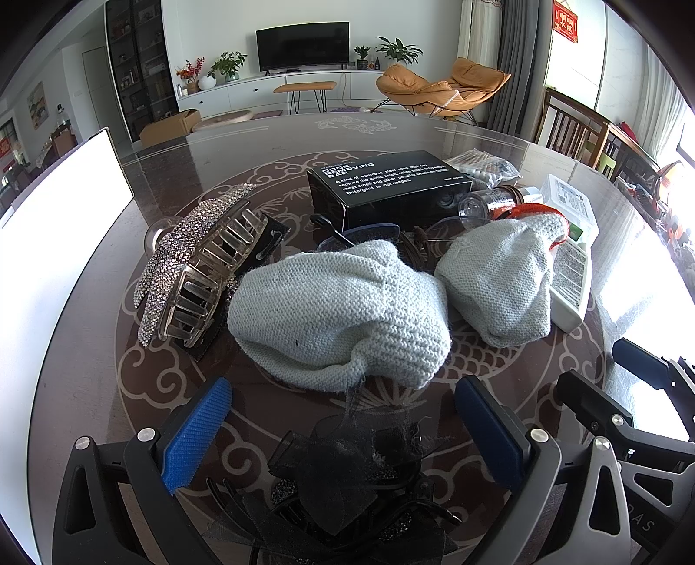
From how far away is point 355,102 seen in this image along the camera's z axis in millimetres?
2096

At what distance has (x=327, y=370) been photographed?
11.2 cm

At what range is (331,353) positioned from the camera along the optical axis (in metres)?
0.11

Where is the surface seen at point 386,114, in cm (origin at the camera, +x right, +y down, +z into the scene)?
(8.8, -37.7, 45.4)

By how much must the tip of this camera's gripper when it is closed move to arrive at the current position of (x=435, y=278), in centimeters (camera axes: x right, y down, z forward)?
(4.7, -4.5, 0.1)

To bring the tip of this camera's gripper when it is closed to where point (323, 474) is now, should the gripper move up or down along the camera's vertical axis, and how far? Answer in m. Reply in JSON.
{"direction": "down", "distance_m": 0.025}

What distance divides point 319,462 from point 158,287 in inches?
4.25

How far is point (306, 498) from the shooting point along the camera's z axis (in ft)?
0.23

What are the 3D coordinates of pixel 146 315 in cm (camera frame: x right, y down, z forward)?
(-9.9, 0.9, 10.8)

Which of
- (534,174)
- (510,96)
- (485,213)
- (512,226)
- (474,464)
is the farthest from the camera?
(510,96)

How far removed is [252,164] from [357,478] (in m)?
0.34

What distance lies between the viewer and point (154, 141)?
189.8 cm

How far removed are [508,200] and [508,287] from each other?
0.11 metres

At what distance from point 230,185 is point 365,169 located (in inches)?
6.42

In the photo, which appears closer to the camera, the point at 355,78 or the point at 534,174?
the point at 534,174

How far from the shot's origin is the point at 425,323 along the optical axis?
102 mm

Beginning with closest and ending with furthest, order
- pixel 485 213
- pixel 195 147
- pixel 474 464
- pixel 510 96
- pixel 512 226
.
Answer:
1. pixel 474 464
2. pixel 512 226
3. pixel 485 213
4. pixel 195 147
5. pixel 510 96

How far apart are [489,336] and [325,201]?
136mm

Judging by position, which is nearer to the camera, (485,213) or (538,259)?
(538,259)

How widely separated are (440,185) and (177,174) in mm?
354

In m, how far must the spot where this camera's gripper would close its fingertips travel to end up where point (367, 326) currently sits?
0.04

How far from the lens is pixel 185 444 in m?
0.07

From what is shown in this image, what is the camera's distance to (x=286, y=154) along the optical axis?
0.31 m

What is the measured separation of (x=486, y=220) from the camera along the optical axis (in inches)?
6.85

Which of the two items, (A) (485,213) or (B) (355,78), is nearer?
(A) (485,213)

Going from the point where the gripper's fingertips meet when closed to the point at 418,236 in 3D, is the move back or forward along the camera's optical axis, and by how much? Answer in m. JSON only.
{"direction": "forward", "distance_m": 0.041}

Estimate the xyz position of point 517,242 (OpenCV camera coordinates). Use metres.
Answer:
(0.098, -0.031, 0.126)
